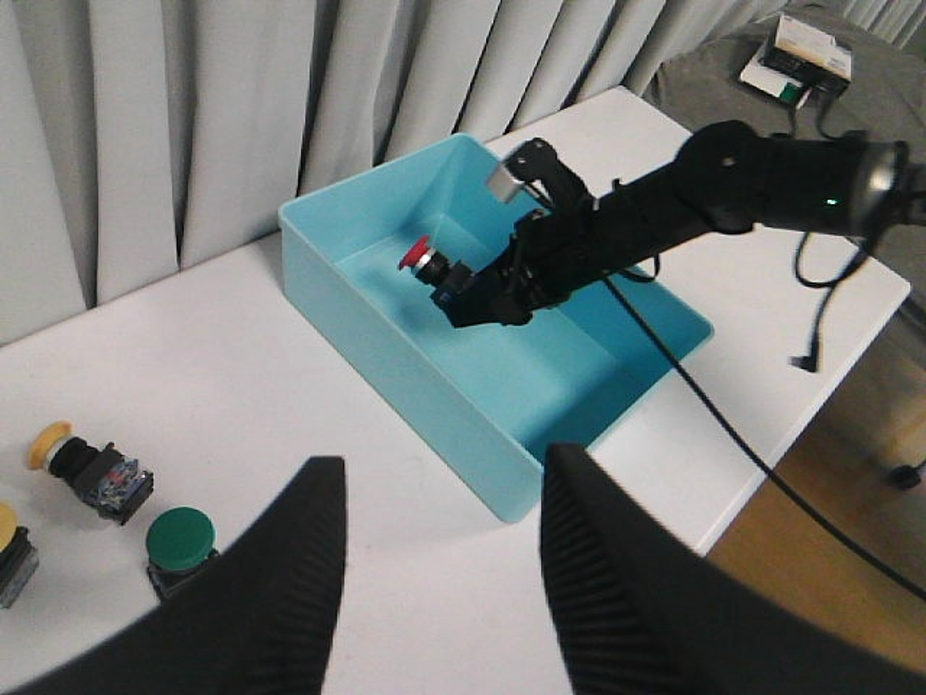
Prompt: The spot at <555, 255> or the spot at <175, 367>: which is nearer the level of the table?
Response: spot at <175, 367>

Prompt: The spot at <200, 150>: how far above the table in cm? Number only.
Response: 14.1

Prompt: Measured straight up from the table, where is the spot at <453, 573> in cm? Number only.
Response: 0.0

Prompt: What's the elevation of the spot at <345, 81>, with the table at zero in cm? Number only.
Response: 16.9

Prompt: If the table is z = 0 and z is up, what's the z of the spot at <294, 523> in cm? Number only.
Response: 42.0

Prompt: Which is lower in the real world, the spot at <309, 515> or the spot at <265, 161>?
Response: spot at <265, 161>

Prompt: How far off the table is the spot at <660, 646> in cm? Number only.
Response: 44.6

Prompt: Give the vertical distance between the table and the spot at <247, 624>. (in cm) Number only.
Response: 43.3

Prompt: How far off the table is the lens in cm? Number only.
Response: 51.1

